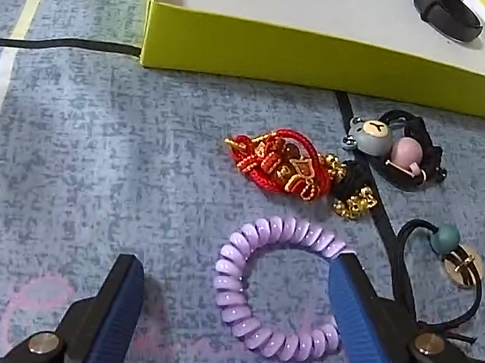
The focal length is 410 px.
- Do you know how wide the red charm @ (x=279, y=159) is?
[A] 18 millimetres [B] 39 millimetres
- [B]
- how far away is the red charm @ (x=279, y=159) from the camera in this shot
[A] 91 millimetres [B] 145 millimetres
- [B]
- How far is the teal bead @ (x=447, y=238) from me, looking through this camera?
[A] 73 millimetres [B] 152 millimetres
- [B]
